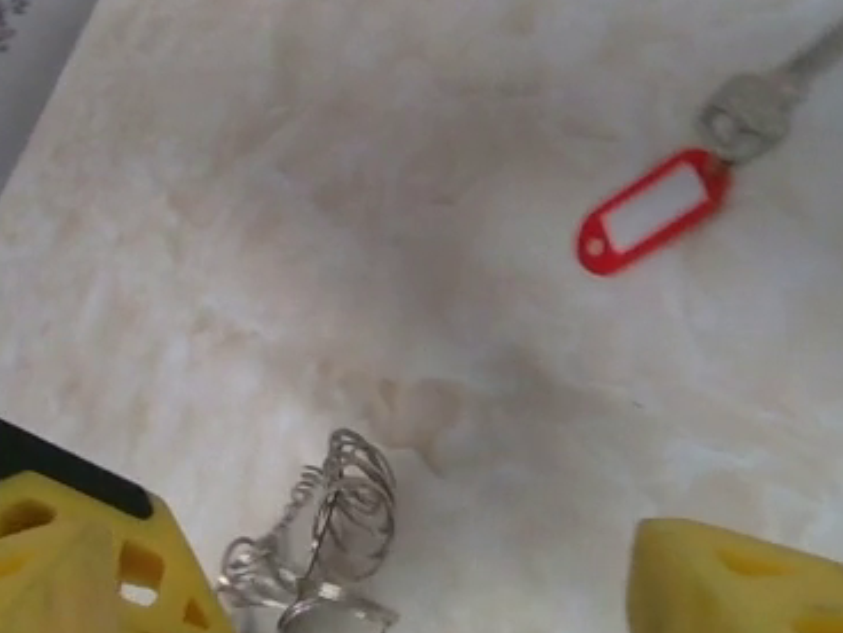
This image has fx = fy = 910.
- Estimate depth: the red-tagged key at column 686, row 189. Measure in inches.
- 9.7 inches
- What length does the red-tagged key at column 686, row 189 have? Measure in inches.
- 1.9 inches
